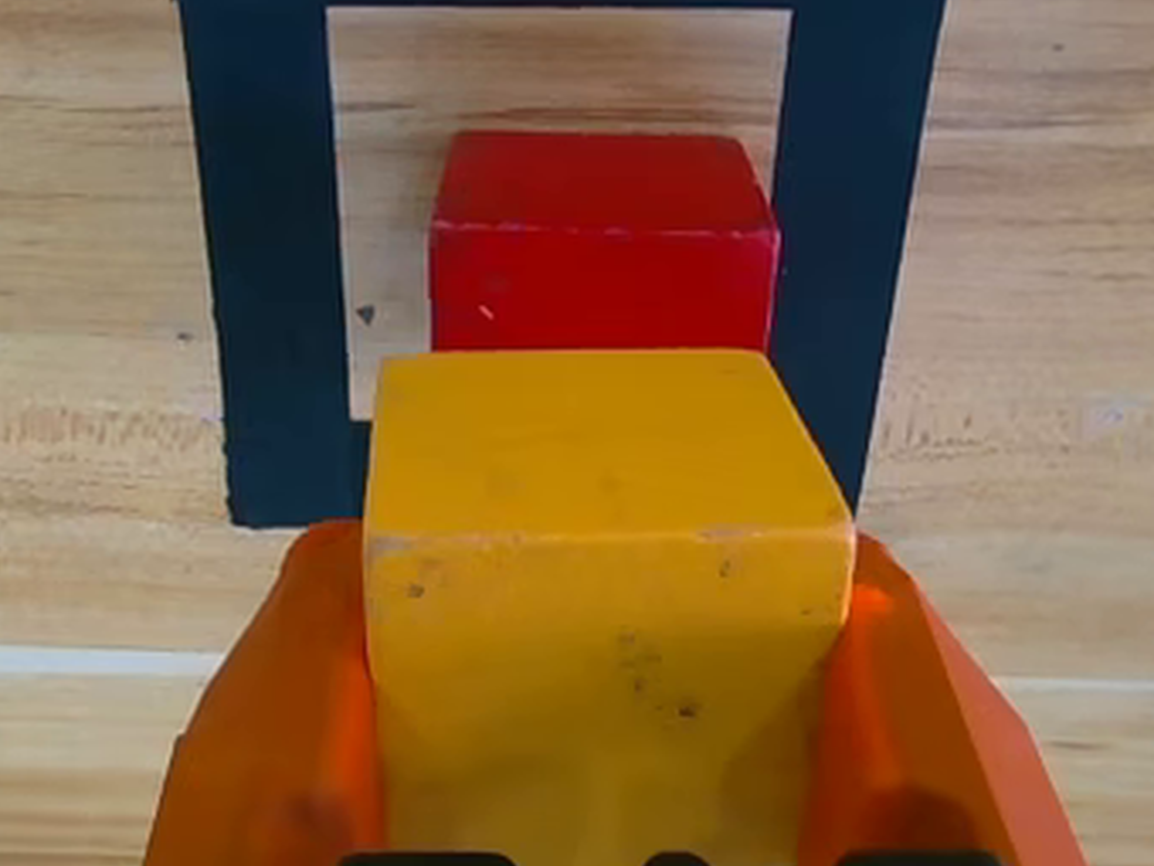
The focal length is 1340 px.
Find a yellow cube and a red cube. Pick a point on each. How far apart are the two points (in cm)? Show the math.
Yellow cube: at (599, 494), depth: about 11.7 cm
Red cube: at (605, 242), depth: about 15.2 cm
Offset across the image: about 2.9 cm
Depth offset = 15.2 - 11.7 = 3.5 cm
Straight-line distance = sqrt(offset across the image^2 + depth offset^2) = sqrt(2.9^2 + 3.5^2) = 4.5 cm
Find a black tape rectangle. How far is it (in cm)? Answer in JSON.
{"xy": [259, 154], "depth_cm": 18.8}
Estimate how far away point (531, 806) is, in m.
0.13
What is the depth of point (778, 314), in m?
0.20
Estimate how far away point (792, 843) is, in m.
0.13
